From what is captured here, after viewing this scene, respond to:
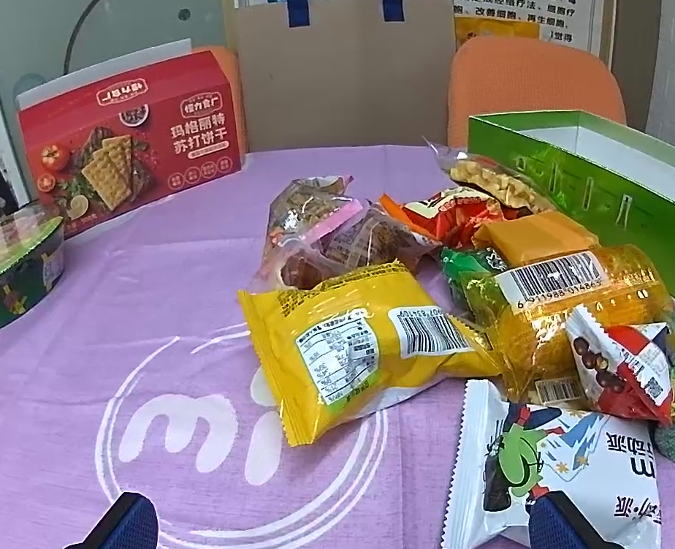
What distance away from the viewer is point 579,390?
0.17 meters

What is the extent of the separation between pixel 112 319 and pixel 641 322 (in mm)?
316

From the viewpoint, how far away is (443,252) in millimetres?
277

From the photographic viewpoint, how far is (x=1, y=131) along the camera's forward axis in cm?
115.8

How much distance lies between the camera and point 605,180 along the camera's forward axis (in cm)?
29.8

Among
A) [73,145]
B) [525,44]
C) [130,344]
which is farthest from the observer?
[525,44]

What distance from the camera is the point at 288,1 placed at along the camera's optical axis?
0.74 metres

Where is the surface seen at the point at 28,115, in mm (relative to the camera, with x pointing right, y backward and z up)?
(-308, -362, 180)

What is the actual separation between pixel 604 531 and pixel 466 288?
133mm

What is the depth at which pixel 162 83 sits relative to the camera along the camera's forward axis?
425 millimetres

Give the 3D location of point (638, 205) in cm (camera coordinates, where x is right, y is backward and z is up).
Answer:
(21.9, -27.9, 6.2)

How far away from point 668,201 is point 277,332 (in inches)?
10.90

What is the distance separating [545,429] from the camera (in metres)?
0.15

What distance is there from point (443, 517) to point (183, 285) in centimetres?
23.4

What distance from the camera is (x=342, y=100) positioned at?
2.729 ft

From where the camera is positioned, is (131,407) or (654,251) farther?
(654,251)

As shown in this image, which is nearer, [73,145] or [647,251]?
[647,251]
